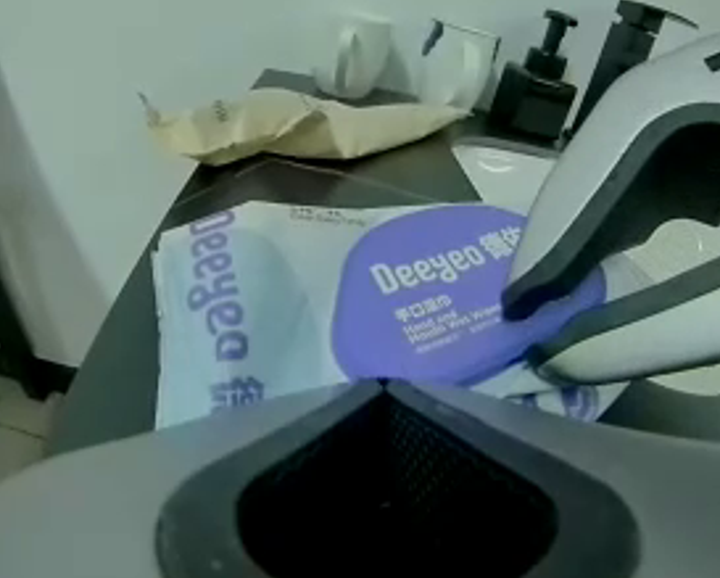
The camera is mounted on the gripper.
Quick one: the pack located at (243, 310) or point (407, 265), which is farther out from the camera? point (407, 265)
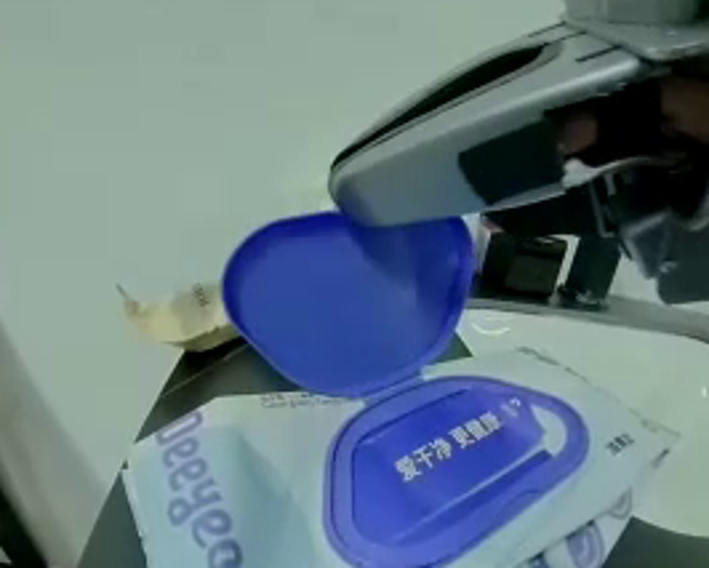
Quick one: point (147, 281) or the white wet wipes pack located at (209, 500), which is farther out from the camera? point (147, 281)
